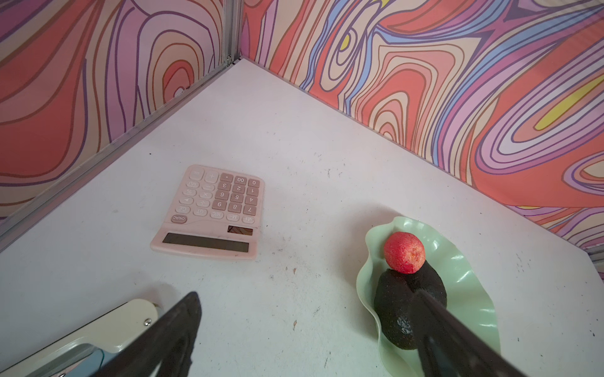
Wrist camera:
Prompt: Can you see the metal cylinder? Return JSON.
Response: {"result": false}

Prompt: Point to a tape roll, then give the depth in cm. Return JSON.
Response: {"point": null, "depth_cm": null}

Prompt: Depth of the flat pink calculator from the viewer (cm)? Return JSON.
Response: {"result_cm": 29.3}

